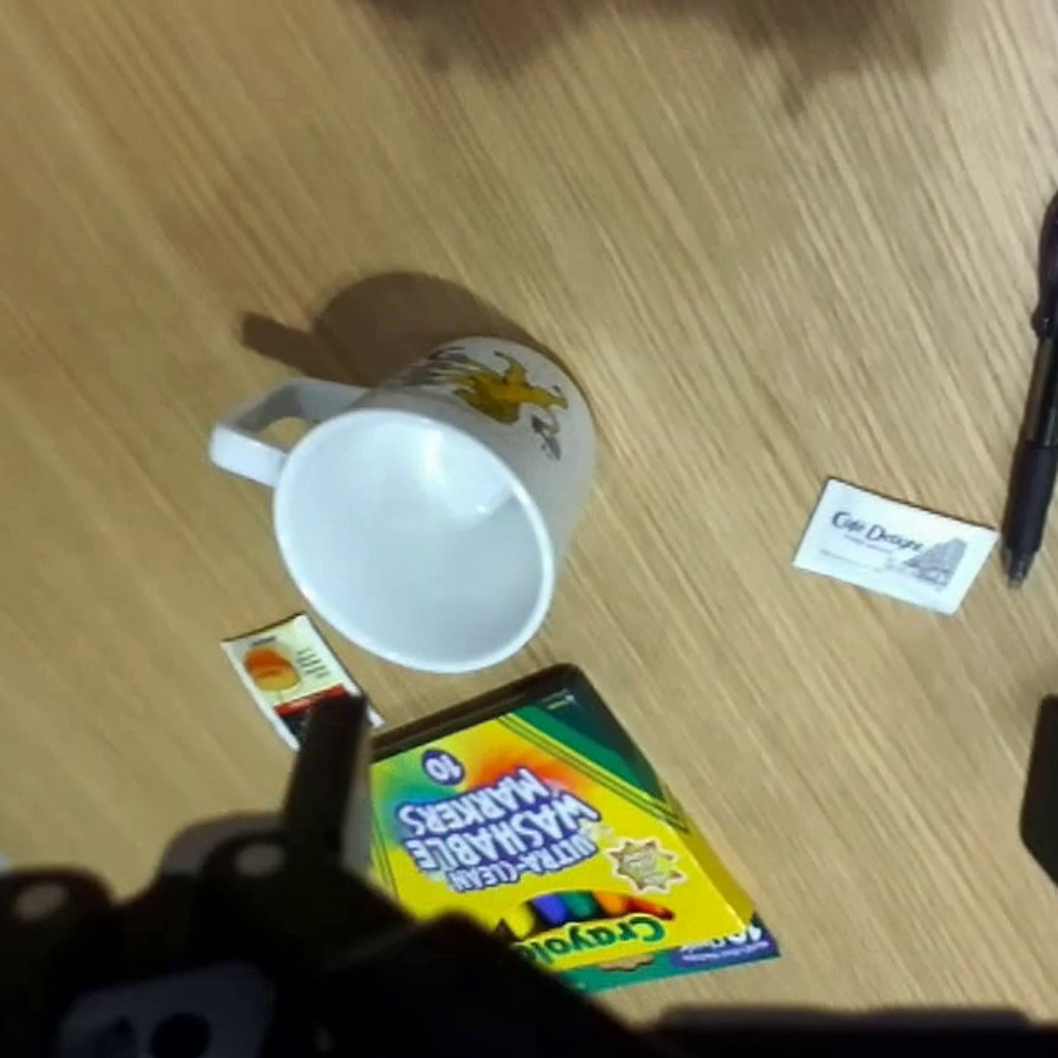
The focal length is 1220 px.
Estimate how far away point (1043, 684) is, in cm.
42.4
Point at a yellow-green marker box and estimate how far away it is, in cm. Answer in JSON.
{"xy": [541, 830], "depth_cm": 53.5}
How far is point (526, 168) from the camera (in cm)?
39.3
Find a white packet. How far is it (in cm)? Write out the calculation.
Location: (899, 543)
Endpoints: (809, 521), (977, 575)
Apparent size = √((977 − 809)² + (575 − 521)²) = 176 px
Actual size ≈ 5.8 cm
Distance = focal length × actual size ÷ apparent size = 1220 × 5.8 ÷ 176 = 40.2 cm
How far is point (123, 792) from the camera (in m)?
0.650
